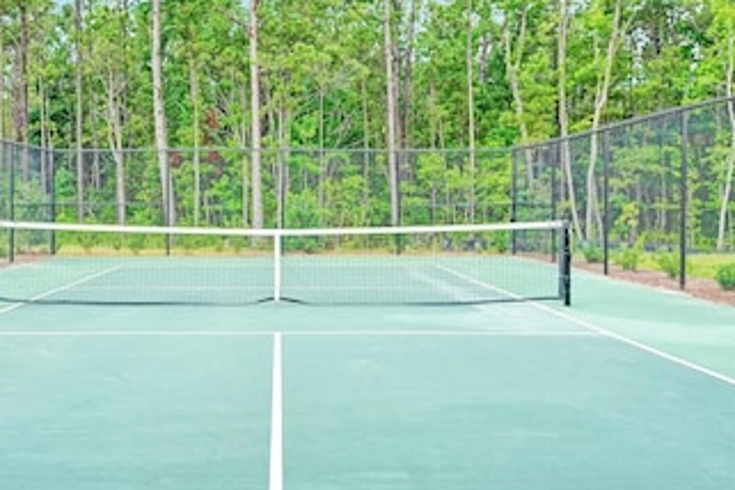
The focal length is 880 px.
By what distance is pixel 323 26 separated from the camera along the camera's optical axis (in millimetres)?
26531

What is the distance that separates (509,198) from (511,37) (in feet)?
35.1

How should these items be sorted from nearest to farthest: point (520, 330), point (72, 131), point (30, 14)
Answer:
1. point (520, 330)
2. point (30, 14)
3. point (72, 131)

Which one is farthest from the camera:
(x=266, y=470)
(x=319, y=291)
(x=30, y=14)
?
(x=30, y=14)

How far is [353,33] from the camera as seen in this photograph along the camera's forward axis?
2715 centimetres

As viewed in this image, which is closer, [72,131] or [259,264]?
[259,264]

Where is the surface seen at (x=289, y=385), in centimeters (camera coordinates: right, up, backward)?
(-50, -89, -558)

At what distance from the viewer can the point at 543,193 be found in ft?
64.0

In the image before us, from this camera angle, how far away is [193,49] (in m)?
26.6

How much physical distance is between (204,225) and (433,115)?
39.2ft

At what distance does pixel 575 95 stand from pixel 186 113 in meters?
13.5

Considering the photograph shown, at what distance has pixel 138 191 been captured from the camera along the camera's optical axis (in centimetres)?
2036

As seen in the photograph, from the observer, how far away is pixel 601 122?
89.6ft

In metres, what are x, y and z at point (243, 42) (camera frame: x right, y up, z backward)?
(-3.77, 6.15, -26.35)

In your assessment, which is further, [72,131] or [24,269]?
[72,131]

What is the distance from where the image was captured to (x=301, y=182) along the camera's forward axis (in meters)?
20.3

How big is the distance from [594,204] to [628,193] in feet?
3.91

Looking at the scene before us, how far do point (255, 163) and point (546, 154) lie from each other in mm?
6328

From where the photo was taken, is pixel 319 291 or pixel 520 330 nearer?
pixel 520 330

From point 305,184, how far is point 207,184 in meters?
2.84

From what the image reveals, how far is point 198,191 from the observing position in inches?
815

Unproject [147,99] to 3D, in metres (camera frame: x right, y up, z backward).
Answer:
(-8.21, 5.42, -32.09)

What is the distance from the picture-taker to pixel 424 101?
3205 centimetres
